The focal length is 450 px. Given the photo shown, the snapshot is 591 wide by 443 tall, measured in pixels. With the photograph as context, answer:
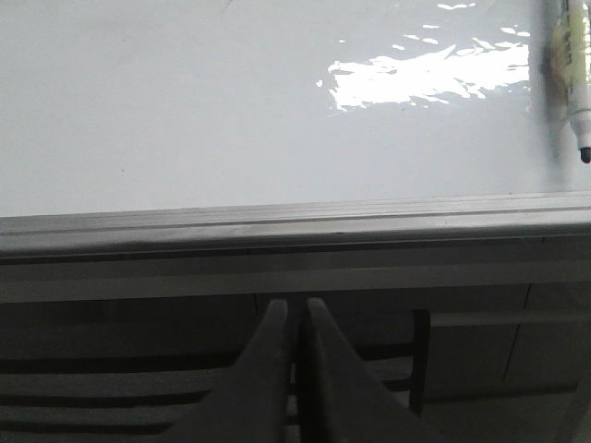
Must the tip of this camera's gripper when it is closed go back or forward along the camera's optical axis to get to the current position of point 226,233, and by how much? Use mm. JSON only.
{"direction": "forward", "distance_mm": 128}

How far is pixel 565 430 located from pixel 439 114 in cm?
36.6

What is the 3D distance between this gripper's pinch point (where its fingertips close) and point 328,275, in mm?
152

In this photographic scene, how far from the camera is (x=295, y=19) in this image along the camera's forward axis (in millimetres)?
271

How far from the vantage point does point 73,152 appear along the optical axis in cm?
26.6

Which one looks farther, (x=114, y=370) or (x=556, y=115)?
(x=114, y=370)

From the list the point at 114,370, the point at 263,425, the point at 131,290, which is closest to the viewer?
the point at 263,425

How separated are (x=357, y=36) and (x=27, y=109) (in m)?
0.200

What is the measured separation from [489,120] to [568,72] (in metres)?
0.044

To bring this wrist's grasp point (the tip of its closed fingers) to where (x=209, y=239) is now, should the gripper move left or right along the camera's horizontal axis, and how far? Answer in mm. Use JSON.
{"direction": "left", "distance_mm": 46}

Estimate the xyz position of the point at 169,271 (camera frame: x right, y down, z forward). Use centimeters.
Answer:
(-7.3, 4.0, 26.4)

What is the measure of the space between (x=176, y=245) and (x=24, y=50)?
0.158 meters

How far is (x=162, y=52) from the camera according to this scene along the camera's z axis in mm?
274

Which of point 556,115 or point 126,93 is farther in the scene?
point 126,93

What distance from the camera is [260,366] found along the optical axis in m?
0.080

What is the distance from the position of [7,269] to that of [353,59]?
231 millimetres

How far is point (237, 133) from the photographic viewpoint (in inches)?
10.27

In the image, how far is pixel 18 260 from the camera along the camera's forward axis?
255mm

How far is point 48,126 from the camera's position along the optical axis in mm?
270

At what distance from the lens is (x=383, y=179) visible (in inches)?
9.82

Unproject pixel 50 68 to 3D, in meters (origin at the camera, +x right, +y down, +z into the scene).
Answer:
(-0.148, -0.081, 0.277)

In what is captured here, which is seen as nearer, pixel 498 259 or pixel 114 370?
pixel 498 259

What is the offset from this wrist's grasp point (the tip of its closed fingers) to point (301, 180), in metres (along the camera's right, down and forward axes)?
(0.003, -0.046, 0.137)

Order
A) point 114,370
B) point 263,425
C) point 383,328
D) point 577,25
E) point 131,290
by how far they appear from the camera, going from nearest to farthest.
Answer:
point 263,425
point 577,25
point 131,290
point 383,328
point 114,370

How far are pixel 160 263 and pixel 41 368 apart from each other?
0.647ft

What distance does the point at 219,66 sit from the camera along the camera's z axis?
27.0 centimetres

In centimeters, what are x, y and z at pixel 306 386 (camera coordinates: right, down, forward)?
(0.2, 3.6, 9.1)
